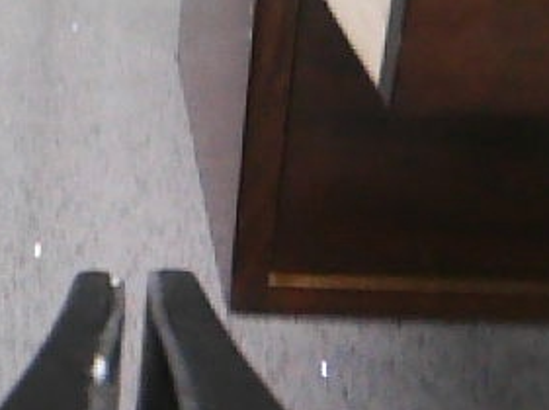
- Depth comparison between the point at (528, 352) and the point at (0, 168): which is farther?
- the point at (0, 168)
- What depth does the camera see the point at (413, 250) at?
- around 313 millimeters
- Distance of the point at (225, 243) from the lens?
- around 323 millimeters
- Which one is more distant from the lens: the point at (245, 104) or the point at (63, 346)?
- the point at (245, 104)
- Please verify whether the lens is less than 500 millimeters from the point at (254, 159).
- yes
